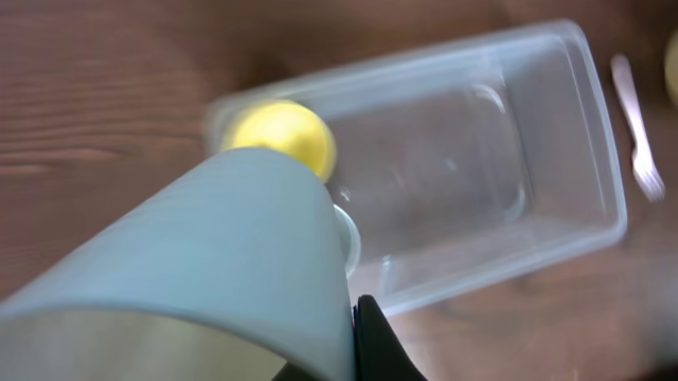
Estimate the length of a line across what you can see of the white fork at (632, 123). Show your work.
Physical size ≈ 18.1 cm
Edge pixels: (614, 57), (655, 201)
Size in the image = sqrt((655 - 614)^2 + (201 - 57)^2) = 150 px
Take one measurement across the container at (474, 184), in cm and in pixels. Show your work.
Physical size ≈ 26.6 cm
Edge pixels: (389, 57), (448, 296)
Size in the image = sqrt((448 - 389)^2 + (296 - 57)^2) = 246 px
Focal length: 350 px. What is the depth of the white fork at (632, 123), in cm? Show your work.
Depth = focal length * physical size / size in the image = 350 * 18.1 / 150 = 42.2 cm
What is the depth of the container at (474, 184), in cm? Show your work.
Depth = focal length * physical size / size in the image = 350 * 26.6 / 246 = 37.8 cm
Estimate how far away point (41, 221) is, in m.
0.318
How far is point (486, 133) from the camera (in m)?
0.379
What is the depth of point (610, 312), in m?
0.404
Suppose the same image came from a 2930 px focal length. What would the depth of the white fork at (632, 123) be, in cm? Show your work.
Depth = focal length * physical size / size in the image = 2930 * 18.1 / 150 = 353.6 cm
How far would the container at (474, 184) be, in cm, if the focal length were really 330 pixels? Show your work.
Depth = focal length * physical size / size in the image = 330 * 26.6 / 246 = 35.7 cm
